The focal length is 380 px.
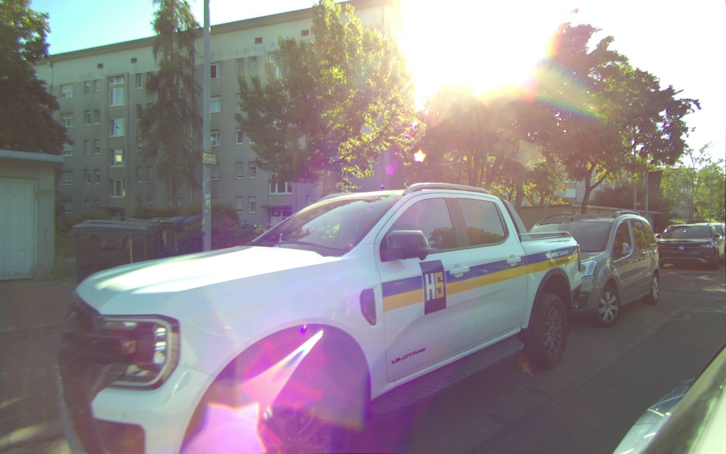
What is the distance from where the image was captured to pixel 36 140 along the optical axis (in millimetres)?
21052

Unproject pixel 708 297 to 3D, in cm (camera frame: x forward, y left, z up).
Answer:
(772, -719, -149)

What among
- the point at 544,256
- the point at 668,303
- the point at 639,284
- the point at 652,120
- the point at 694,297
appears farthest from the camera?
the point at 652,120

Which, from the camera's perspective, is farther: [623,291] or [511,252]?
[623,291]

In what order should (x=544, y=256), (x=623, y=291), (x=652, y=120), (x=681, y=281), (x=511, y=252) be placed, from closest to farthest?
(x=511, y=252), (x=544, y=256), (x=623, y=291), (x=681, y=281), (x=652, y=120)

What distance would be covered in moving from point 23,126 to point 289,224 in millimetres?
22810

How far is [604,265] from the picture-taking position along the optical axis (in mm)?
6061

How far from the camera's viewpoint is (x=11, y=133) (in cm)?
1827

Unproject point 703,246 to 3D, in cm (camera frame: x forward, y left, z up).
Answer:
(1262, -1161, -76)

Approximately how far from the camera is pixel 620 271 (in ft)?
19.1

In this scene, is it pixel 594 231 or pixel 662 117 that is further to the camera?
pixel 662 117

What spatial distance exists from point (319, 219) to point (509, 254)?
5.81 ft

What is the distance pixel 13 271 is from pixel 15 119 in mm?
14421

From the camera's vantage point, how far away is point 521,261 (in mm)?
3560

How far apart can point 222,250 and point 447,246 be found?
1.71 metres

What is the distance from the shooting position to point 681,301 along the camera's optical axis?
7.35m

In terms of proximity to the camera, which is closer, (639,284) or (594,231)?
(639,284)

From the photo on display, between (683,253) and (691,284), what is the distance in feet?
14.9

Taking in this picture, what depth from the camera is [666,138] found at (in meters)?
18.7

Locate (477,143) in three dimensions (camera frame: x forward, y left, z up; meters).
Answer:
(19.53, -6.19, 3.94)

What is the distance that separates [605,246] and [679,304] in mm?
2551

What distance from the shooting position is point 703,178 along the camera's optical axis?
63.7 metres

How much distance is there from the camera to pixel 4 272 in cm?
850
